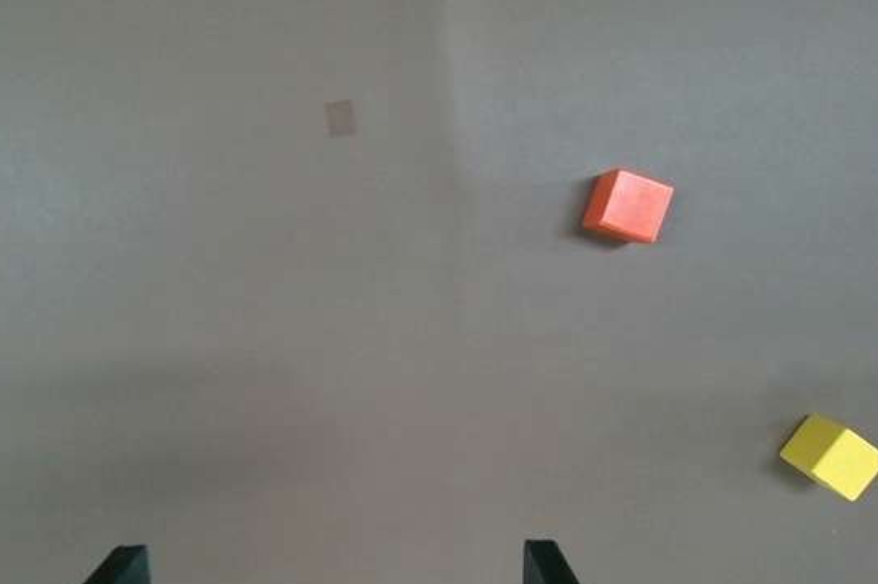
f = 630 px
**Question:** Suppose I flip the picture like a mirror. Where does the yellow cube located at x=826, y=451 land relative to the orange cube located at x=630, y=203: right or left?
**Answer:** left

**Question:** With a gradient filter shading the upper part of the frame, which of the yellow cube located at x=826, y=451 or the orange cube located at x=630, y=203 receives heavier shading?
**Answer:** the orange cube

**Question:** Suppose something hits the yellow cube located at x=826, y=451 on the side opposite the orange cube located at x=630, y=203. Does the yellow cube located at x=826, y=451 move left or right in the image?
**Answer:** left

